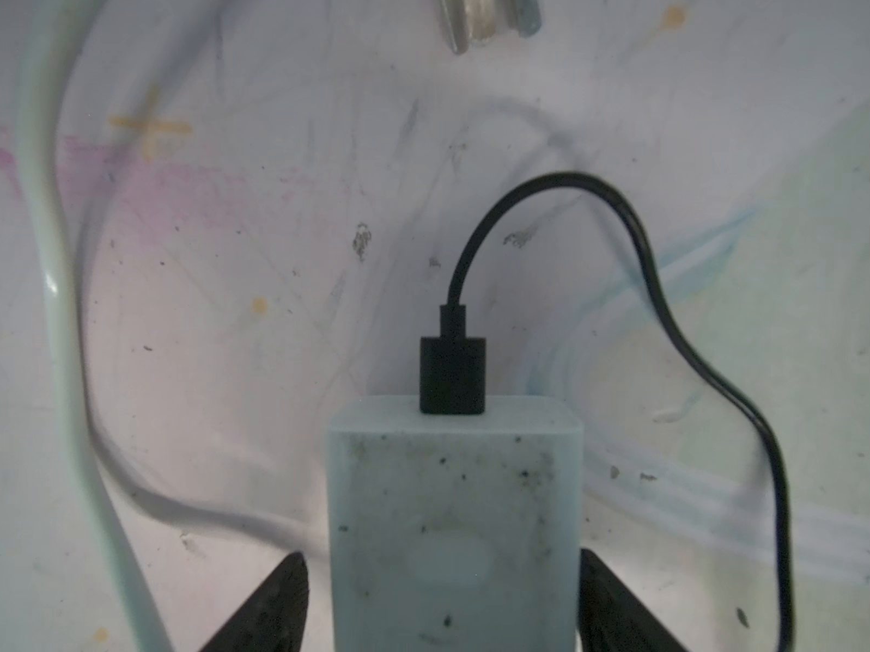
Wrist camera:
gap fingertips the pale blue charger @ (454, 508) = 27 millimetres
